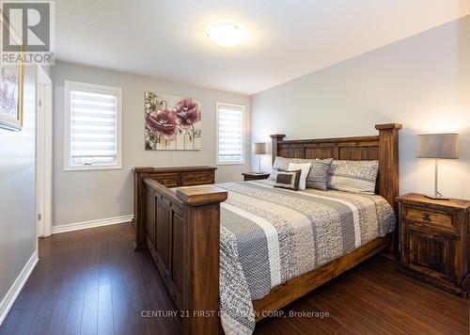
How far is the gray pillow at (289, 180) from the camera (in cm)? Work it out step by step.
Opposite edges: (274, 180), (300, 180)
True size ≈ 32.7 cm
Size in pixels = 300 - 274 = 26 px
Focal length ≈ 230 px
Depth = focal length * true size / size in pixels = 230 * 32.7 / 26 = 289.3 cm
